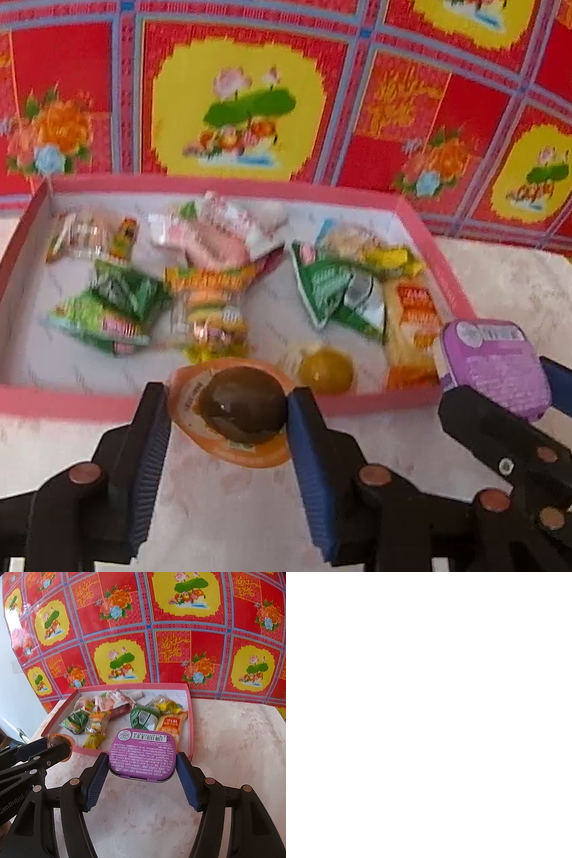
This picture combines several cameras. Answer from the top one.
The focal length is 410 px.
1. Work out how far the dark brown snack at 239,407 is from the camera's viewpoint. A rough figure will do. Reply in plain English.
4 in or so.
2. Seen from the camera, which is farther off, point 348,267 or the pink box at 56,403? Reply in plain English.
I'd go with point 348,267.
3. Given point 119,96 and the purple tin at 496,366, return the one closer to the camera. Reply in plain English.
That's the purple tin at 496,366.
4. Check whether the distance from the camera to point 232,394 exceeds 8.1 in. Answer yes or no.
no
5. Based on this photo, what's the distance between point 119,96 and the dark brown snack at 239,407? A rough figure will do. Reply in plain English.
Estimated: 8 in.
